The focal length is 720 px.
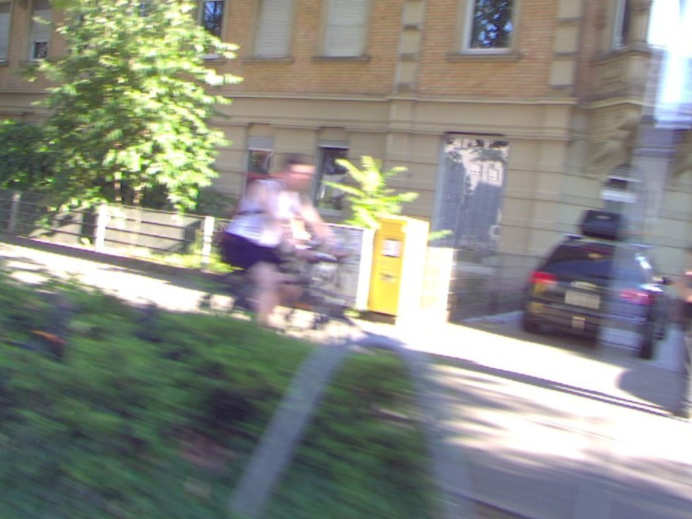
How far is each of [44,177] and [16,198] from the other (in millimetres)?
1049

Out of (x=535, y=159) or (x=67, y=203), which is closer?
(x=67, y=203)

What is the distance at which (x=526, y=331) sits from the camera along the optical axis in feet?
34.0

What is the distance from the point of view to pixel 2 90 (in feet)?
78.6

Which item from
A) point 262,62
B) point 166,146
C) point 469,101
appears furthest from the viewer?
point 262,62

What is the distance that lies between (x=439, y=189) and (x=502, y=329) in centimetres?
635

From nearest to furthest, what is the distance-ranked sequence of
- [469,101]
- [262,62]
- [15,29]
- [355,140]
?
[469,101], [355,140], [262,62], [15,29]

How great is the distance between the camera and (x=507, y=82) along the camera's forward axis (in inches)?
593

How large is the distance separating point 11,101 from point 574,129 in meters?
18.6

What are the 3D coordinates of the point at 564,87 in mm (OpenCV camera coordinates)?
(4371, -3325, 14315)

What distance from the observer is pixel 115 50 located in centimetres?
1217

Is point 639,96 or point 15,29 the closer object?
point 639,96

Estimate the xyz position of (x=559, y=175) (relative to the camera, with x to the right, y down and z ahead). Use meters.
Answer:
(4.26, -1.62, 14.44)

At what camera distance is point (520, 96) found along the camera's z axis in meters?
14.8

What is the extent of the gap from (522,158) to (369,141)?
372 cm

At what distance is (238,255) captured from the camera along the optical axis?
18.4ft

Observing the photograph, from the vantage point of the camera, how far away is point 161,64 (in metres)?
11.7

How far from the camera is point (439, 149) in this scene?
15.9m

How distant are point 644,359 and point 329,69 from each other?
34.8 ft

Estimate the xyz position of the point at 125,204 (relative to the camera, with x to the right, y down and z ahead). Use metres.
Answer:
(-4.32, -1.05, 13.86)

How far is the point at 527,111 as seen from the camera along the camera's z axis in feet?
48.7

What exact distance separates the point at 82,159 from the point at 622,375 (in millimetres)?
9337

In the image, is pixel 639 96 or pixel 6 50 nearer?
pixel 639 96
